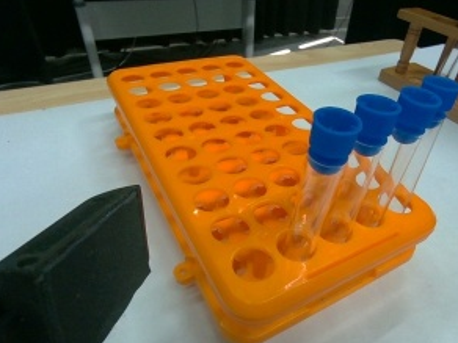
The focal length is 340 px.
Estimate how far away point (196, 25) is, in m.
1.634
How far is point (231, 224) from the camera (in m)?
0.169
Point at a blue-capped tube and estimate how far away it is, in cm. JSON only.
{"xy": [419, 101], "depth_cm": 13.9}
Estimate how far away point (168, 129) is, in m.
0.223
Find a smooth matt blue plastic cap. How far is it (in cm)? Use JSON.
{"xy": [338, 124], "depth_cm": 11.7}
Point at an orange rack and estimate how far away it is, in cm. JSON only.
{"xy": [215, 124], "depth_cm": 23.2}
